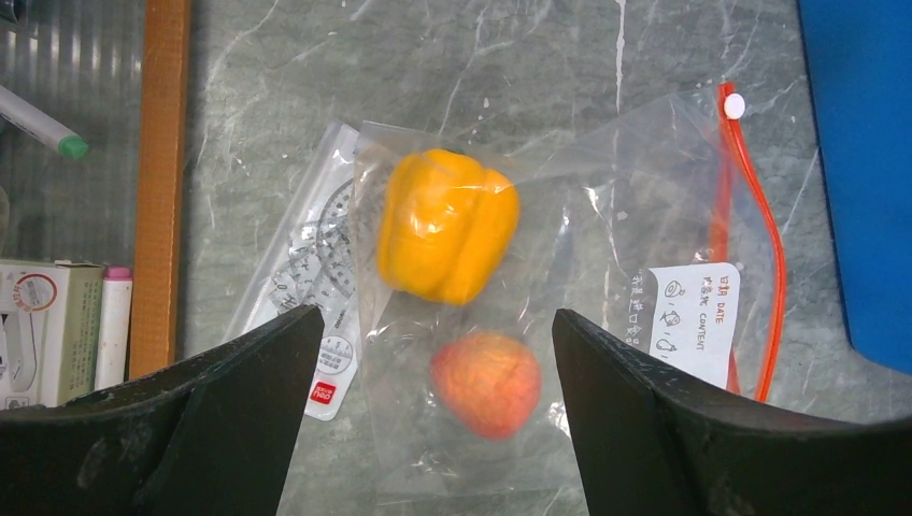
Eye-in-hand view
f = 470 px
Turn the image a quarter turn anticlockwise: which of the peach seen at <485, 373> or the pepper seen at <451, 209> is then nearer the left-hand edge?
the pepper
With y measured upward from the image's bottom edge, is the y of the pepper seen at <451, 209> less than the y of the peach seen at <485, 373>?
no
